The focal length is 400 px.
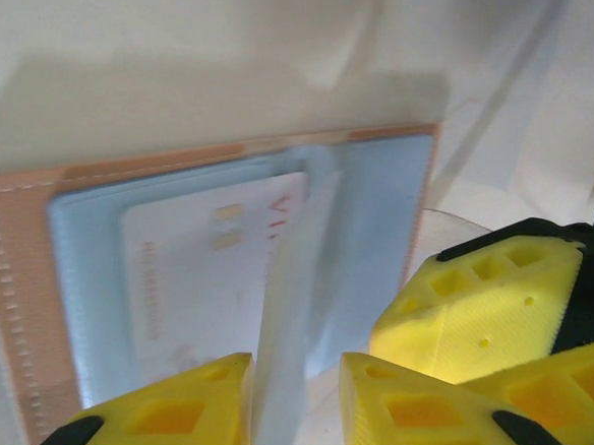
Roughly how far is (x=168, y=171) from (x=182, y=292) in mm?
32

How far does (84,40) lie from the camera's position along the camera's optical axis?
72 mm

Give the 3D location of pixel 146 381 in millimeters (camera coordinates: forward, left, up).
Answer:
(105, 40, -42)

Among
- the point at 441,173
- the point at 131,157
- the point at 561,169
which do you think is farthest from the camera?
the point at 561,169

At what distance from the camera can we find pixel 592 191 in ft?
1.743

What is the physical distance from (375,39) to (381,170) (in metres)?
0.045

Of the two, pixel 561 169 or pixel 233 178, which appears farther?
pixel 561 169

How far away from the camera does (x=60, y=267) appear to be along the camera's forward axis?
0.082 m

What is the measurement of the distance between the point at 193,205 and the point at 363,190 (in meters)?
0.071

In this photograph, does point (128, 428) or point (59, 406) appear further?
point (59, 406)

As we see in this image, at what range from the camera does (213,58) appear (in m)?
0.091

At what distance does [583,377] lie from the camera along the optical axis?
80 millimetres

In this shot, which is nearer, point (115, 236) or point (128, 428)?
point (128, 428)

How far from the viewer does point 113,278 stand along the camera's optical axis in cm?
8.9

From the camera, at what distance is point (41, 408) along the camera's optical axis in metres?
0.091

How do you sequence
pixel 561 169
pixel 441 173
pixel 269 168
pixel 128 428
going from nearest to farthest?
pixel 128 428
pixel 269 168
pixel 441 173
pixel 561 169

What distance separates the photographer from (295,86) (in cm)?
11.1

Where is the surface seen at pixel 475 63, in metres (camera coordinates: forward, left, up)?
(0.179, -0.080, 0.071)

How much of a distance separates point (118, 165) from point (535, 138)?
0.286 m

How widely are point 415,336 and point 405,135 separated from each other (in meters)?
0.080

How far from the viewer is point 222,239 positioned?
106 millimetres

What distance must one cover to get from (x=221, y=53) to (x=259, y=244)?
5.2 centimetres

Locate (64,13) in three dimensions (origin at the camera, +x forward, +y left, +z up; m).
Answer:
(0.068, 0.040, 0.036)
